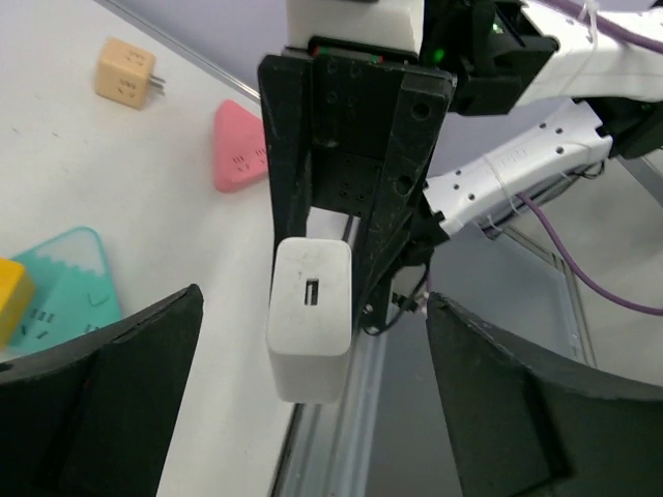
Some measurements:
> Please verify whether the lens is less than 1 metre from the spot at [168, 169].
yep
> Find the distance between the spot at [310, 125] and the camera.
0.198 metres
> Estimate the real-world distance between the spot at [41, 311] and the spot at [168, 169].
0.242 metres
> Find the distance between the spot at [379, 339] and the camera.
0.542 metres
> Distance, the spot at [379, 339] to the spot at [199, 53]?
0.584 metres
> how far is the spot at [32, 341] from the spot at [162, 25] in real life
0.597 metres
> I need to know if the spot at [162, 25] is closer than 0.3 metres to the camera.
nope
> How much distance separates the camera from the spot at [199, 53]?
0.717 metres
